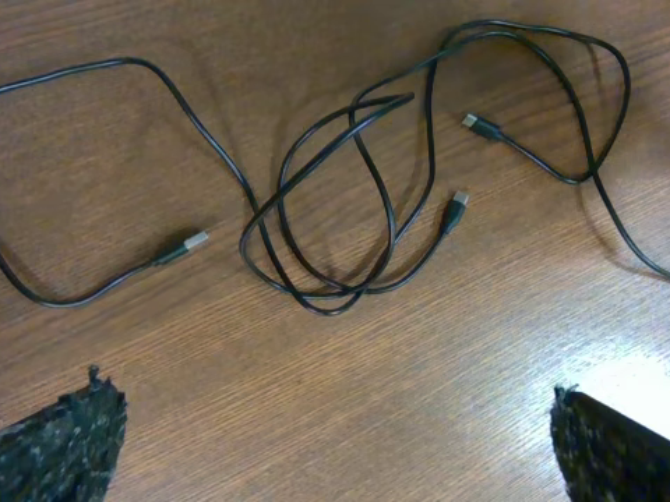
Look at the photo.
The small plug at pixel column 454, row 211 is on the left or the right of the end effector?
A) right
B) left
A)
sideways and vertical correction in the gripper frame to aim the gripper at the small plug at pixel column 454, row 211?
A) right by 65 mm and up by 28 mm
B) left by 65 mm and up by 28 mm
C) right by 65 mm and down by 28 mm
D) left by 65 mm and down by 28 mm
C)
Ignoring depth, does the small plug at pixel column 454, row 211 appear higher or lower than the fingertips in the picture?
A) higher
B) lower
A)
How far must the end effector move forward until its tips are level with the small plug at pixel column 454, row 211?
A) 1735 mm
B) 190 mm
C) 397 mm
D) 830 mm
B)
